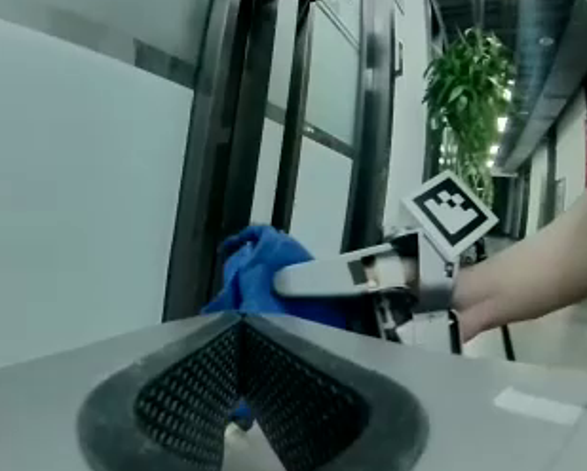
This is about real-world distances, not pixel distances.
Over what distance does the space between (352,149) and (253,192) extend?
597mm

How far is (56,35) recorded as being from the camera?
0.239 m

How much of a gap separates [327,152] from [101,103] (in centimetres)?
72.4

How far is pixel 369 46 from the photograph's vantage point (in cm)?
110.5

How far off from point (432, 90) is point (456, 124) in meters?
0.269

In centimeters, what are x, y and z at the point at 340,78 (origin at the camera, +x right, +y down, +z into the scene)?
(18.8, -55.3, 93.5)

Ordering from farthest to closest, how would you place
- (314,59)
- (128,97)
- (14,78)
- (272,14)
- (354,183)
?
(354,183) > (314,59) > (272,14) > (128,97) > (14,78)

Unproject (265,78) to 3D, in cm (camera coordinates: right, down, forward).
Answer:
(-5.7, -36.2, 59.5)

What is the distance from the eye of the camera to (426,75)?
1668 mm

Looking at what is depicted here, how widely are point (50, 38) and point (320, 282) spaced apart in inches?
17.58

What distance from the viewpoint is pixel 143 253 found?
0.444 m

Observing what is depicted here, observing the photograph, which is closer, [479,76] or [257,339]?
[257,339]

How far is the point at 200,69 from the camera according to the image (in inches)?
17.08

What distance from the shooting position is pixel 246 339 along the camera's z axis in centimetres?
10.8

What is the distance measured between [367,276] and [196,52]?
47.9cm

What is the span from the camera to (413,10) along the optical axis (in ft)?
5.338

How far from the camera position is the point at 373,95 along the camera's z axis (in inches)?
45.10

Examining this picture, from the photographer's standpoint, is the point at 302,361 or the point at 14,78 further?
the point at 14,78

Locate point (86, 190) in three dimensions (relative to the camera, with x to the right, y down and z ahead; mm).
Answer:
(-295, -54, 340)

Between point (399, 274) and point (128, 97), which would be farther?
point (128, 97)

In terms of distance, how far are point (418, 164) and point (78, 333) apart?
211.8cm

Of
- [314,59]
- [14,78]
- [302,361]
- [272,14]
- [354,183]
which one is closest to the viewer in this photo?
[302,361]

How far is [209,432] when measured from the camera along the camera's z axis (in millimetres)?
91
